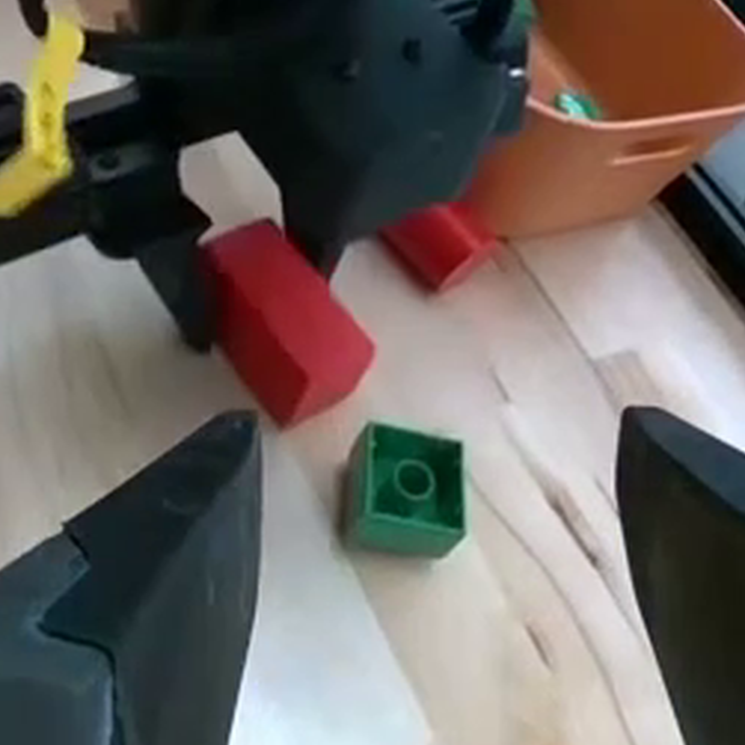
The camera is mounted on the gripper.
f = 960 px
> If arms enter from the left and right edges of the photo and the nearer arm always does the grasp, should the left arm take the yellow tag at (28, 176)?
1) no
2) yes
2) yes
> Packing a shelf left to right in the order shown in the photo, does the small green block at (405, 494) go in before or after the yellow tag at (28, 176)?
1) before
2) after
2) after
